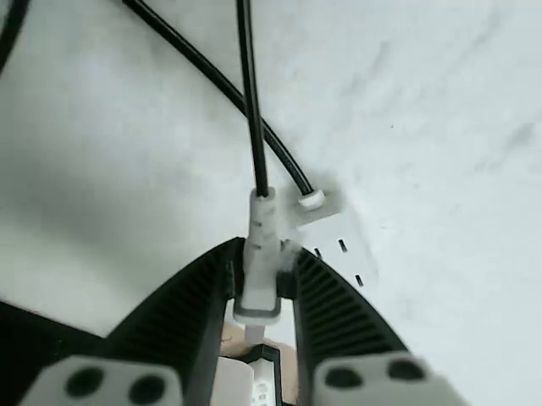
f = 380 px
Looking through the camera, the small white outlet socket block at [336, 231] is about 169 mm away.
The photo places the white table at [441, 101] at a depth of 151 mm.
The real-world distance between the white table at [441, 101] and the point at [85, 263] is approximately 195 mm.
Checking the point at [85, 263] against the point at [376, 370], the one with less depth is the point at [376, 370].
